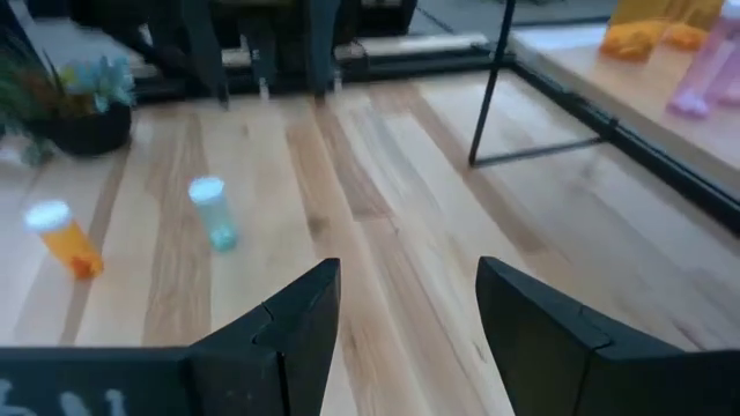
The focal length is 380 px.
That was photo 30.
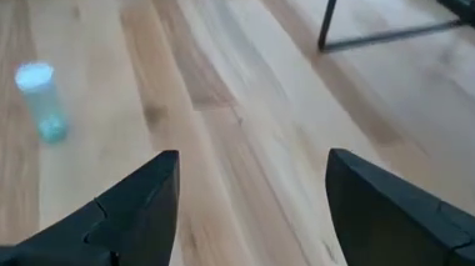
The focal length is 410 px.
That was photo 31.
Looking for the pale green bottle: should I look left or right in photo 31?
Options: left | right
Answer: left
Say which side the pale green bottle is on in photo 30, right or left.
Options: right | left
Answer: left
